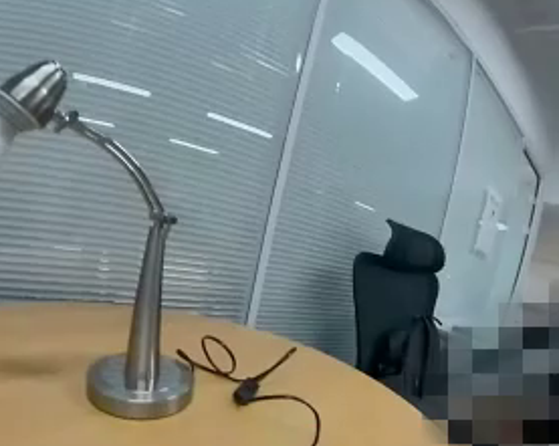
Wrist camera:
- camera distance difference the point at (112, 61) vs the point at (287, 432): 412 millimeters
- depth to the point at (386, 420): 397 millimeters
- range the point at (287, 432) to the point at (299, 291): 768 millimeters
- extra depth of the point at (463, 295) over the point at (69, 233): 1162 millimeters
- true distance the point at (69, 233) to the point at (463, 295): 2192 millimeters
